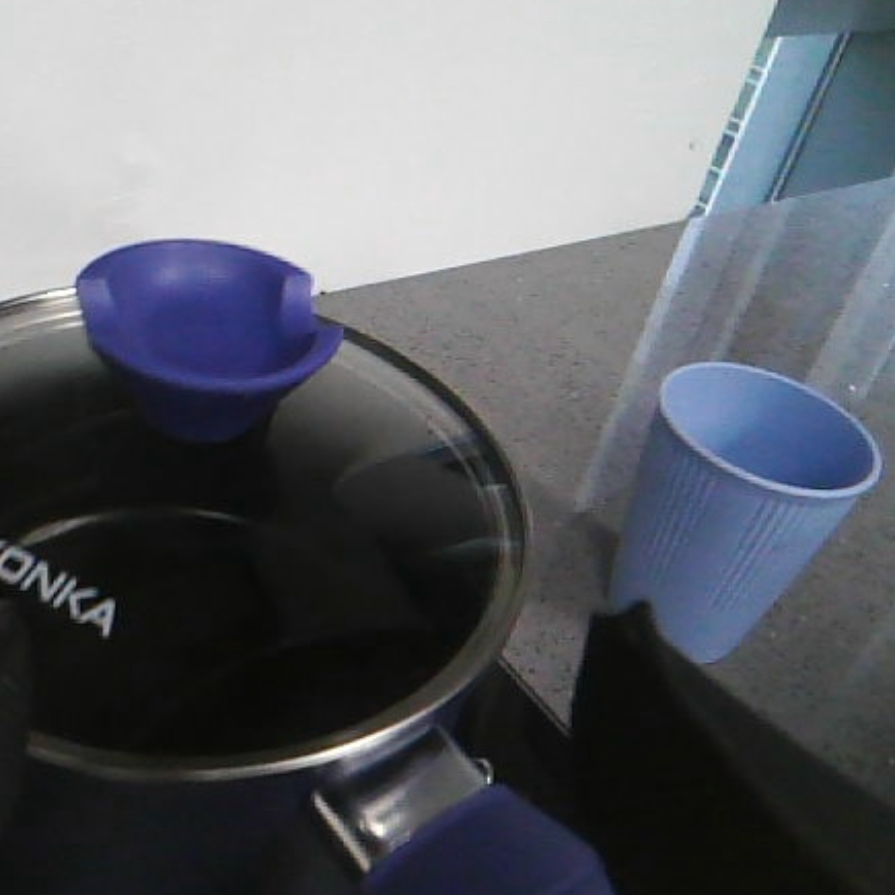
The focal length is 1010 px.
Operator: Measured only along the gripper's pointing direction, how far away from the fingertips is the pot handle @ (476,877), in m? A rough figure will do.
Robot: Approximately 0.04 meters
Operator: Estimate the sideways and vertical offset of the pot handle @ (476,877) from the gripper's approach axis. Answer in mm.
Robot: 30 millimeters to the right / 72 millimeters down
